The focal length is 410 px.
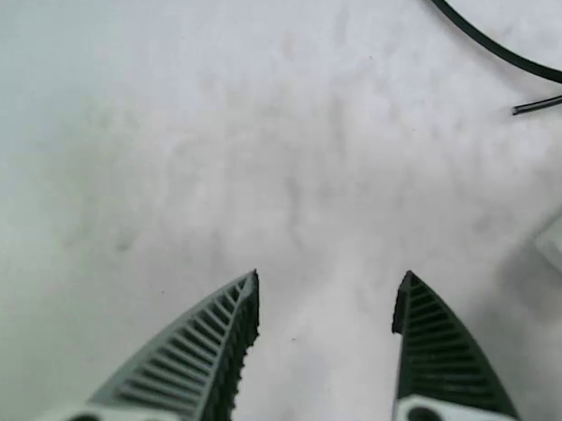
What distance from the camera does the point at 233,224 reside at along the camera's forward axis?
17.4cm

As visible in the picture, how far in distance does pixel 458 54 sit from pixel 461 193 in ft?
0.196

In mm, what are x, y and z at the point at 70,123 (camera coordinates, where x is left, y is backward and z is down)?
(100, -195, -42)

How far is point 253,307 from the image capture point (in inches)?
4.51

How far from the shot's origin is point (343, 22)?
18.4cm

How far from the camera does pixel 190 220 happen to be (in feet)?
0.582

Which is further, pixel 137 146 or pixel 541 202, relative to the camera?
pixel 137 146

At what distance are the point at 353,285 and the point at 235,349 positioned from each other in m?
0.074

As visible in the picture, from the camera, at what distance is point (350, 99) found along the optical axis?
176mm

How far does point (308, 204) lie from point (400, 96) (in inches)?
2.37

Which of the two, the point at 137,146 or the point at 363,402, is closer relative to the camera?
the point at 363,402

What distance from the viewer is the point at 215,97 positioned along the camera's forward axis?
0.613 feet

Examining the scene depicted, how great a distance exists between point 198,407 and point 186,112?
0.140m

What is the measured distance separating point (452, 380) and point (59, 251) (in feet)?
0.551

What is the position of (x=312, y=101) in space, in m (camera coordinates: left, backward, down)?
(-0.014, -0.179, -0.048)

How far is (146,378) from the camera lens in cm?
8.4

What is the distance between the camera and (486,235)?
15.7 centimetres

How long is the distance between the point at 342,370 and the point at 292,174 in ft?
0.267

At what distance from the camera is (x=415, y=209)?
16.3 cm

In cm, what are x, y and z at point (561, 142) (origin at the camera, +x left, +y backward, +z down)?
(-10.9, -15.8, -2.6)
